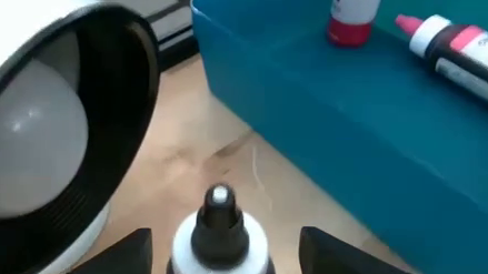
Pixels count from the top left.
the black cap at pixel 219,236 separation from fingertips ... 3 centimetres
